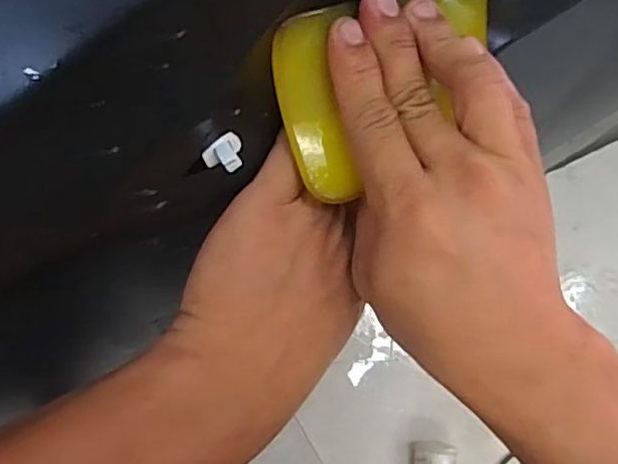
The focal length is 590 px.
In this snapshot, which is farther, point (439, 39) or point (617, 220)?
point (617, 220)

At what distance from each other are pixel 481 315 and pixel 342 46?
11.2 cm

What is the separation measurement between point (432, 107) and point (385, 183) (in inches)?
1.57

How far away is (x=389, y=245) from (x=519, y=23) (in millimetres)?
125

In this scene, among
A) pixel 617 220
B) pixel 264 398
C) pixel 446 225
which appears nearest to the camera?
pixel 446 225

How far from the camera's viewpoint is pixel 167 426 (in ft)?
0.69

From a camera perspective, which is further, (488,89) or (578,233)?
(578,233)

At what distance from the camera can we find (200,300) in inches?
9.27

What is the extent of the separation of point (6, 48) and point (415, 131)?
140 mm

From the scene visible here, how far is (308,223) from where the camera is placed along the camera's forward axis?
0.24m

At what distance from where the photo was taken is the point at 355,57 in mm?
226

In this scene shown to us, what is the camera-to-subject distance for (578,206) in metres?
1.39

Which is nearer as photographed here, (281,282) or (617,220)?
(281,282)

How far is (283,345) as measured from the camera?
23.6cm

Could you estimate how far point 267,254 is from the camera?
235mm

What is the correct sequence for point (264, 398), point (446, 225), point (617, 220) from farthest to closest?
point (617, 220), point (264, 398), point (446, 225)

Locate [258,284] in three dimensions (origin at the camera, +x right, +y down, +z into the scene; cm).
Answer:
(-2.0, 2.1, 23.4)

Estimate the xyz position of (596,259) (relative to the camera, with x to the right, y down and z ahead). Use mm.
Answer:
(666, 63, 1390)

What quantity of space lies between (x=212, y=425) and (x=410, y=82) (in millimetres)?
151

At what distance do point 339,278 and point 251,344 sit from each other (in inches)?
1.86

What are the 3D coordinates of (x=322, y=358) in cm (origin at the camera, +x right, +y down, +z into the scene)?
(0.6, 5.4, 25.1)

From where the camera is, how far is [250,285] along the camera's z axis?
233 mm

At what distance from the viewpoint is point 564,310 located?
0.770ft
